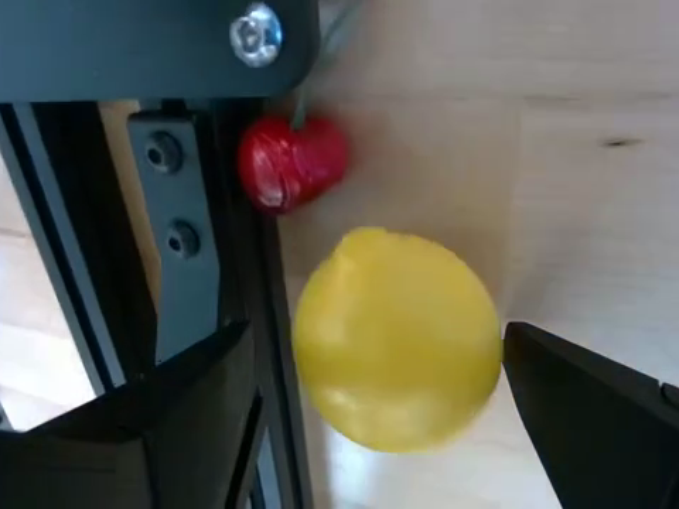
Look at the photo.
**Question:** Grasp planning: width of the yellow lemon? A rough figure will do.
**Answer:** 5 centimetres.

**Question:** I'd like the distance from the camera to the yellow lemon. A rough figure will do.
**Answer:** 9 centimetres.

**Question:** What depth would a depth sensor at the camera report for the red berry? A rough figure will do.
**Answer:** 10 centimetres.

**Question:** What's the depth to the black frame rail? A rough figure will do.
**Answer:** 10 centimetres.

